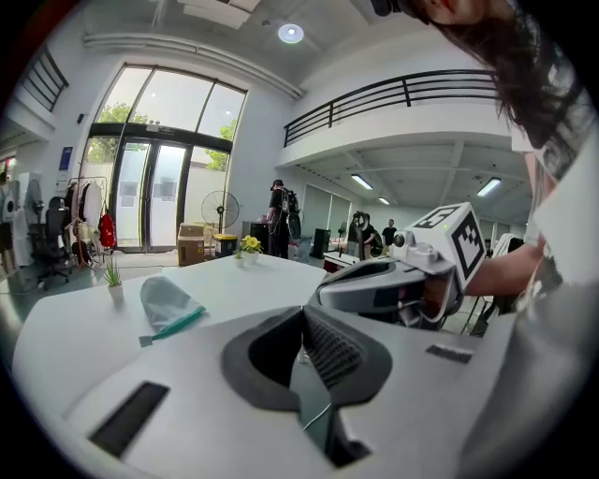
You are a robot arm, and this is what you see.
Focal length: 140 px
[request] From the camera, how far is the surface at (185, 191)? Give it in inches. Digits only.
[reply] 96.2
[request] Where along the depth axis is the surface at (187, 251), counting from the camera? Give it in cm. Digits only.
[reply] 208.5
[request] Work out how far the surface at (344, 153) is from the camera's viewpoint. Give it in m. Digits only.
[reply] 2.439
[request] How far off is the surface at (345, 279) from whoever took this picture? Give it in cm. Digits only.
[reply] 15.4
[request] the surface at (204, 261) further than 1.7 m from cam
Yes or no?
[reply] Yes.
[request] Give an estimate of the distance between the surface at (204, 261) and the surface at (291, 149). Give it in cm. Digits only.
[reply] 314.5
